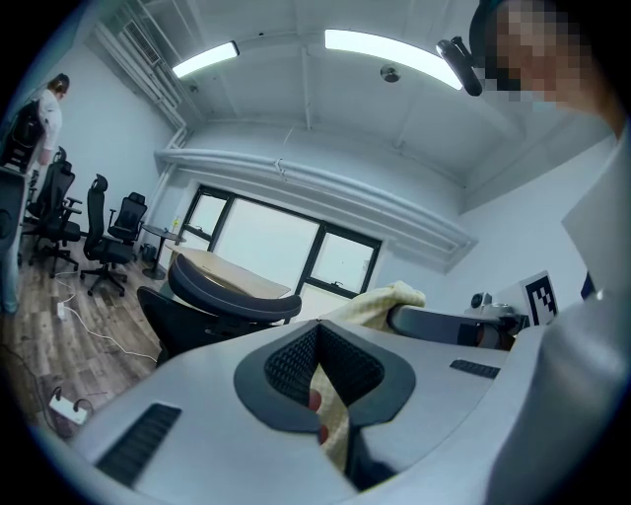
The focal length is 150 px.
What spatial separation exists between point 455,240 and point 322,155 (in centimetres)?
234.4

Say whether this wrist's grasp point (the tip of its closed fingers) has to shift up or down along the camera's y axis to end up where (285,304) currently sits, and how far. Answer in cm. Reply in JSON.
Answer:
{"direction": "down", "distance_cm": 8.0}

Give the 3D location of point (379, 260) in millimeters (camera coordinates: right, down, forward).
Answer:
(934, 169, 2139)

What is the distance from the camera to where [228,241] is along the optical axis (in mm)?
2469

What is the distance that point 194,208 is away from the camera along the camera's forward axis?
102.87 inches

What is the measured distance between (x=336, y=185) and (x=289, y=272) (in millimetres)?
1463

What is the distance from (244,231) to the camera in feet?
8.11

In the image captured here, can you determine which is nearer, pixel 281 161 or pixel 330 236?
pixel 281 161

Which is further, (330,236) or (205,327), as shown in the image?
(330,236)

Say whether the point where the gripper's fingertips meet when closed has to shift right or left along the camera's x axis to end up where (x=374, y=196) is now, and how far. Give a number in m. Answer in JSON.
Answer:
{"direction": "right", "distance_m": 0.638}

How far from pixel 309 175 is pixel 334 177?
0.30m

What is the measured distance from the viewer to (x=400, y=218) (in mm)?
1809

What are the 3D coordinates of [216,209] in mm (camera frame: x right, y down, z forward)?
(-1978, -792, 2576)

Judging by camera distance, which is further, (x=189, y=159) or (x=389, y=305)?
(x=189, y=159)

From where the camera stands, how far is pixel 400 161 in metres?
2.04

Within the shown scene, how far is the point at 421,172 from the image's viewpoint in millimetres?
2007

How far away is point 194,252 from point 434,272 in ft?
11.10

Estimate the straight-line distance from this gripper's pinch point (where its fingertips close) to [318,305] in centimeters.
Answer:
231.5

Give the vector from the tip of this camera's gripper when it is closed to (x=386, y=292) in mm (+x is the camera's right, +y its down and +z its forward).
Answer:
(61, -11, 26)

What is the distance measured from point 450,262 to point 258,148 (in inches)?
144.51

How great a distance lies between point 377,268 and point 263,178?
7.422ft

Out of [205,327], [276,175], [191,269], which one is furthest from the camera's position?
[276,175]

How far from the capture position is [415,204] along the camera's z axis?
148.3cm

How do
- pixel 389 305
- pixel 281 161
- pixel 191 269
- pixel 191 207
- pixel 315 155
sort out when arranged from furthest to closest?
pixel 191 207
pixel 315 155
pixel 281 161
pixel 191 269
pixel 389 305

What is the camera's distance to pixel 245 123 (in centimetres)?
229.5

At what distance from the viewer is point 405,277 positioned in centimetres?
194.6

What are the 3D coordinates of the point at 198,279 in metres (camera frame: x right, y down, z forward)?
(-0.231, 0.059, 0.245)
